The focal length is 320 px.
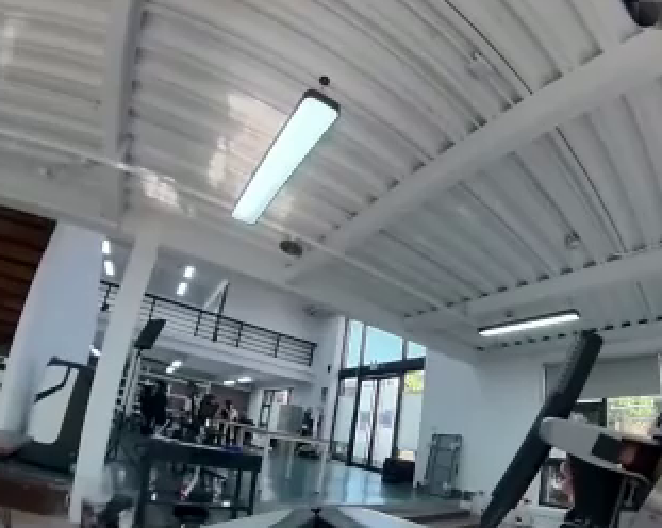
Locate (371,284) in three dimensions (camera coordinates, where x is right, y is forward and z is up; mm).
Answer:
(475, 3780, -228)

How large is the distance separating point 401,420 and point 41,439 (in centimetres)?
488.5

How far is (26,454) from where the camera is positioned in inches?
71.74

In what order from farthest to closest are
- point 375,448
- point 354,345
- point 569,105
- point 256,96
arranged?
point 354,345 → point 375,448 → point 256,96 → point 569,105

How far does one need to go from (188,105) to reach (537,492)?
607.4cm

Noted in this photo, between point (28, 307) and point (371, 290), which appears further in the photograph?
point (371, 290)

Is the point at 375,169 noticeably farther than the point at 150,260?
No

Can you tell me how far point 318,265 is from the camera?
321.3 centimetres

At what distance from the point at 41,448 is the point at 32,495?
0.51m

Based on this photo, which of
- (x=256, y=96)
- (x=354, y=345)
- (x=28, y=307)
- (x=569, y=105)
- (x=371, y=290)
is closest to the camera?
(x=569, y=105)

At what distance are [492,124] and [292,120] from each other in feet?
3.57

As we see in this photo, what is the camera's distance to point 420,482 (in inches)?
174.59

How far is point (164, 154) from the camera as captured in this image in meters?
2.30

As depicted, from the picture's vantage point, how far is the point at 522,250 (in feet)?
9.03

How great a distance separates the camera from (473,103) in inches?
67.32

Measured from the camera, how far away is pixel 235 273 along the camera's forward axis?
339.6cm

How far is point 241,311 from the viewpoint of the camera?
5.52m

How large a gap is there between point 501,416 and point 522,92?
4.54m

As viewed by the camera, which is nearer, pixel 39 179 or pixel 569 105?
pixel 569 105

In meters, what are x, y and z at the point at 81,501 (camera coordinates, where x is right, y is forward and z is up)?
(-1.973, 1.613, -1.731)

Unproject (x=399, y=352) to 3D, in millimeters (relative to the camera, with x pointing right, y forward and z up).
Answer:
(1156, 5156, -1440)

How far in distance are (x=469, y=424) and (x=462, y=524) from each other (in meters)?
1.69

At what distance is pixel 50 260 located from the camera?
2.50m
